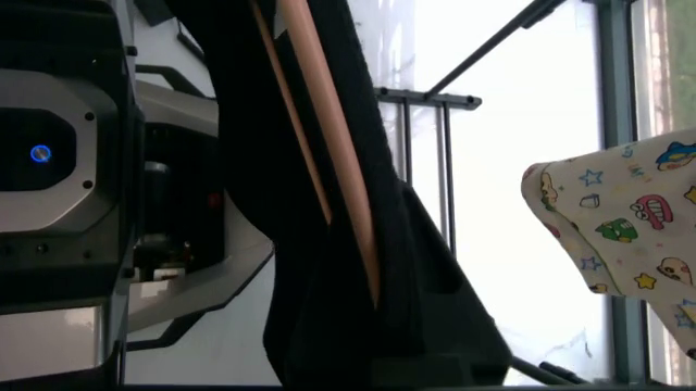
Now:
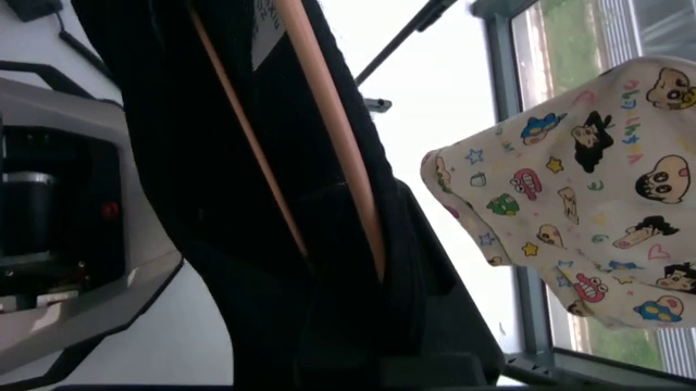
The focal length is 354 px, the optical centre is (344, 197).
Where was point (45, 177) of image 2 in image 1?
[163, 167]
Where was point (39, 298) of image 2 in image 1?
[155, 271]
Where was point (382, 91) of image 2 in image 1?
[474, 89]
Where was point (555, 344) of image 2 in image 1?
[653, 378]
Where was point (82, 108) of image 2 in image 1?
[195, 106]
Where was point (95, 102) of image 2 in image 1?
[205, 100]
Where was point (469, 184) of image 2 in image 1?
[578, 204]
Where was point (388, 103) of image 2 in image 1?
[478, 100]
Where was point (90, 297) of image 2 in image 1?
[196, 276]
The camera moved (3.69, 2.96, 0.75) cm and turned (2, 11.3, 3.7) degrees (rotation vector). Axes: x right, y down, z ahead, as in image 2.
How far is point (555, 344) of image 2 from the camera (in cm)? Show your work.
In image 1: (653, 378)
Lens distortion: too large to triangulate
Depth ≈ 132.5 cm
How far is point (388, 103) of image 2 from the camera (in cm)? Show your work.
In image 1: (478, 100)
Lens distortion: small
Without the rotation = (478, 100) rotated by (-2, -11.3, -3.7) degrees = (396, 112)
Shift in y = 112 − 103 = 9 px, too small to triangulate
Depth ≈ 122.8 cm
